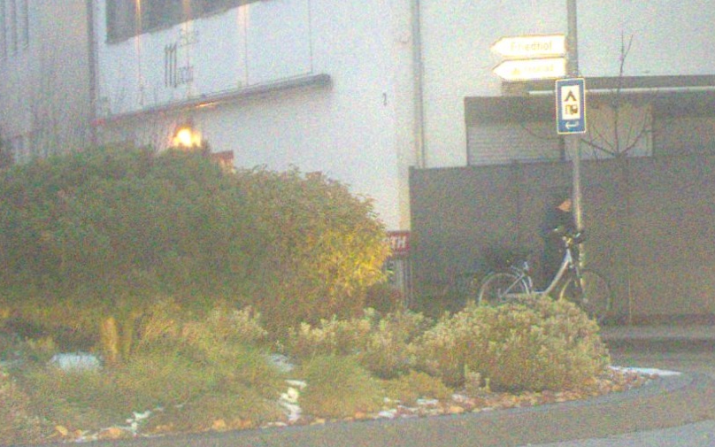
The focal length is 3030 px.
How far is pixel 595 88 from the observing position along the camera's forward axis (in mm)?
35503

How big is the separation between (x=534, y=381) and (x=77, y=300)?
340cm

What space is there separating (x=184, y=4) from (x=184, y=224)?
111ft

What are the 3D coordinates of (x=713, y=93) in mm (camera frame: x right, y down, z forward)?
(4547, -1652, 38747)

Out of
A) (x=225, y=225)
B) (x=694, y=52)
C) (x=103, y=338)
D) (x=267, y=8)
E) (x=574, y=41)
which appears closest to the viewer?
(x=225, y=225)

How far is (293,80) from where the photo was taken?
43147 millimetres

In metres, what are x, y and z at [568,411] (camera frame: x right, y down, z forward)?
(1.15, 1.02, 16.61)

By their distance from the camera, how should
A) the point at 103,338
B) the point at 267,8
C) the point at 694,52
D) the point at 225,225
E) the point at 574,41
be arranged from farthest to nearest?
the point at 267,8 > the point at 694,52 > the point at 574,41 > the point at 103,338 > the point at 225,225

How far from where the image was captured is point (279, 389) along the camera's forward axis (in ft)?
50.9

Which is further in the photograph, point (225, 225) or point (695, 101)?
point (695, 101)

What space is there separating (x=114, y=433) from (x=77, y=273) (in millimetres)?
1389

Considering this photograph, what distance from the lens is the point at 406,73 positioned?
38.8m

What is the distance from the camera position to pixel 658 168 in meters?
35.4

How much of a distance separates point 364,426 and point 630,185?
67.2 feet

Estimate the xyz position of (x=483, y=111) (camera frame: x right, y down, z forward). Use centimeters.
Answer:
(159, -141, 3842)

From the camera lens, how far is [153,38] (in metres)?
50.1

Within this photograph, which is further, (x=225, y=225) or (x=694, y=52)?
(x=694, y=52)

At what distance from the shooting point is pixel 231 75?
151 ft

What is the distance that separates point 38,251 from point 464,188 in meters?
22.7

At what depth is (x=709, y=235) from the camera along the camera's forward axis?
3484 cm

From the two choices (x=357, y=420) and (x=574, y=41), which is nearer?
(x=357, y=420)

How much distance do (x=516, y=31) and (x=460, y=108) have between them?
254 cm

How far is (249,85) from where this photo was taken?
45108mm
